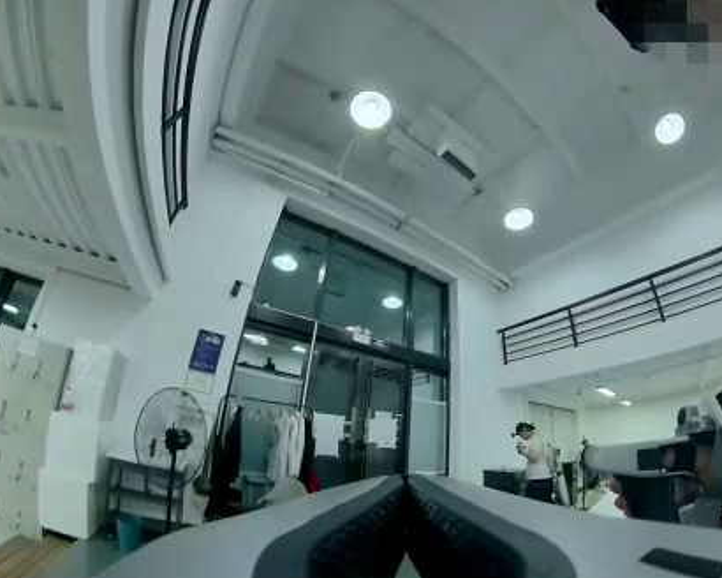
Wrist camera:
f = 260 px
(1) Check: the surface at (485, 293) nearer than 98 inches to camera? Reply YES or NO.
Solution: NO
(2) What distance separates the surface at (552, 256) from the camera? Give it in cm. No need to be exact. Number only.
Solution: 511
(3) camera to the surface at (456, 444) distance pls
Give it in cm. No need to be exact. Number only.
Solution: 381
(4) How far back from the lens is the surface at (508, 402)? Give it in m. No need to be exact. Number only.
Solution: 4.79
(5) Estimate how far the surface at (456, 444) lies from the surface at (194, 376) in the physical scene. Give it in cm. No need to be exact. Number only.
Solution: 406
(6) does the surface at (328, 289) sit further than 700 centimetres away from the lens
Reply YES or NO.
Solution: NO
